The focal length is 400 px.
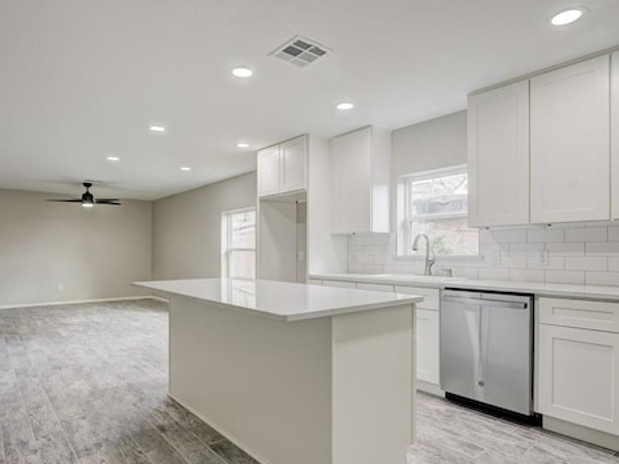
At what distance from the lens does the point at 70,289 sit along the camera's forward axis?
8962 millimetres

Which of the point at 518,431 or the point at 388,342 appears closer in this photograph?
the point at 388,342

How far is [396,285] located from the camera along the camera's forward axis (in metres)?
3.52

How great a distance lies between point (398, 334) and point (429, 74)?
6.58ft

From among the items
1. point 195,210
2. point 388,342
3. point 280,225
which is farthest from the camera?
point 195,210

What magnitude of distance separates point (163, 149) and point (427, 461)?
4605mm

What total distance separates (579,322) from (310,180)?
2.82m

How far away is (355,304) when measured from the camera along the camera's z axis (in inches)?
74.0

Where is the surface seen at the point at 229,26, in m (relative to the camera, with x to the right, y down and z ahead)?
(-0.47, -1.20, 2.37)

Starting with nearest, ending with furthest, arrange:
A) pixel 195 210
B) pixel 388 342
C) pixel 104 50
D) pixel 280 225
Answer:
pixel 388 342 → pixel 104 50 → pixel 280 225 → pixel 195 210

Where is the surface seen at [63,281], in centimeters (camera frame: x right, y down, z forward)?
(-567, 116, 887)

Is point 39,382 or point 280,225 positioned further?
point 280,225

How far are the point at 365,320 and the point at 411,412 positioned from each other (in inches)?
26.3

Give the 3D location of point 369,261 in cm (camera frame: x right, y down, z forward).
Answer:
(69, 35, 461)

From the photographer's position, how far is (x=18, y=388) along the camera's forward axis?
338 centimetres

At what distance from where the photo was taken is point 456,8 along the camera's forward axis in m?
2.25

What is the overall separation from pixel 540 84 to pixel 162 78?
280 cm

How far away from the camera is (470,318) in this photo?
303 centimetres

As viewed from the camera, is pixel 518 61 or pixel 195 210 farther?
pixel 195 210

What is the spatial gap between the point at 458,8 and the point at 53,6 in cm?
218

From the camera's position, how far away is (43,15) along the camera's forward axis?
2.21 meters

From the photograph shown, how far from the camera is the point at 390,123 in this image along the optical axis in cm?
419

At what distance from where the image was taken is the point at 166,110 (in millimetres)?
3764
